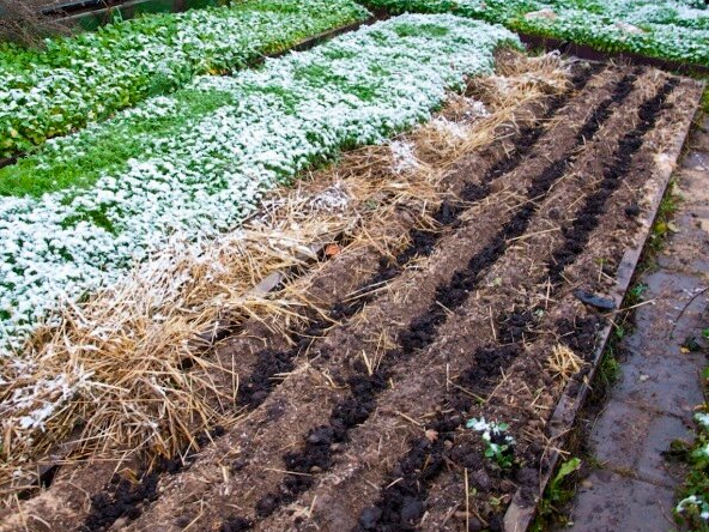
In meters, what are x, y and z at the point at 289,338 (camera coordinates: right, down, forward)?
(-0.35, 0.39, 3.90)

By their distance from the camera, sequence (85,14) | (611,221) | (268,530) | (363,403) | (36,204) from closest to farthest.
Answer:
(268,530) → (363,403) → (36,204) → (611,221) → (85,14)

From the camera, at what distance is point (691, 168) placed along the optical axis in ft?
21.6

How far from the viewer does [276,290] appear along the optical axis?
4306 millimetres

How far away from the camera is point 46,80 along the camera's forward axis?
224 inches

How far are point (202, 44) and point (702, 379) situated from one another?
17.5 feet

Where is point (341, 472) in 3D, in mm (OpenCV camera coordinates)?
(-56, 883, 3136)

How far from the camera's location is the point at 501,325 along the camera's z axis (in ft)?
13.7

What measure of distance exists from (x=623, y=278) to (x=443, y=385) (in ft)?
5.30

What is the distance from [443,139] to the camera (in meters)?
6.26

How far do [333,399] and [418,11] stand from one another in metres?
8.28

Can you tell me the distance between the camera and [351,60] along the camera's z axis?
7.31m

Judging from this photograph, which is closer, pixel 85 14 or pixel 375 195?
pixel 375 195

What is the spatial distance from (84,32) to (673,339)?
582 centimetres

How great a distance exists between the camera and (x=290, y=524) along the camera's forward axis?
2.90 metres

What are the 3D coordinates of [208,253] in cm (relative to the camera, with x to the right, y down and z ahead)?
(-88, -8, 436)

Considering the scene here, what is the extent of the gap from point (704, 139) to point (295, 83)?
3986 millimetres

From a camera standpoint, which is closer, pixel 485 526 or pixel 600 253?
pixel 485 526

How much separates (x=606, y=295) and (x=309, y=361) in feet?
6.26

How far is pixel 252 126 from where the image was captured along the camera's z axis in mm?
5609

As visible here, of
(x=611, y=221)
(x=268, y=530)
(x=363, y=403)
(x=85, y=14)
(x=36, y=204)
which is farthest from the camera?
(x=85, y=14)

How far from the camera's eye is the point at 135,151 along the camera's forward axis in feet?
16.3
